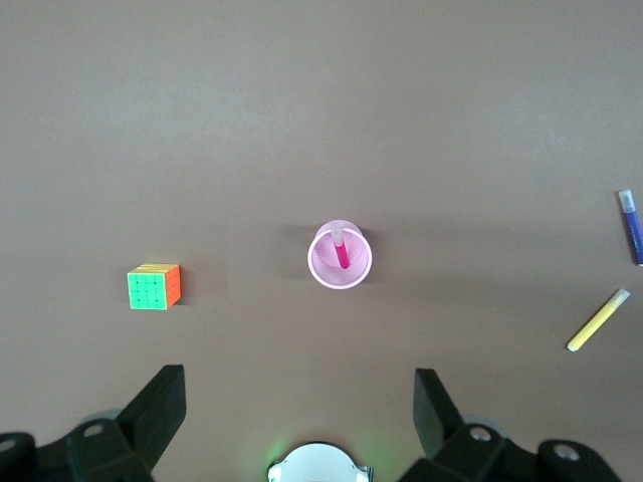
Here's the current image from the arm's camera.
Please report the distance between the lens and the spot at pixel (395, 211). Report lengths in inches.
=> 24.7
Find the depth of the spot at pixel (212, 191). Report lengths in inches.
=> 24.8
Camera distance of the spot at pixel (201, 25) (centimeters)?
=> 58.1
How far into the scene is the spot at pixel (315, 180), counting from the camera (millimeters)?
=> 621
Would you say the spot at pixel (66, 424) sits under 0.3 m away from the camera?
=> No.
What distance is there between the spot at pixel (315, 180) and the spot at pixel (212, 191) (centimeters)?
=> 16.9
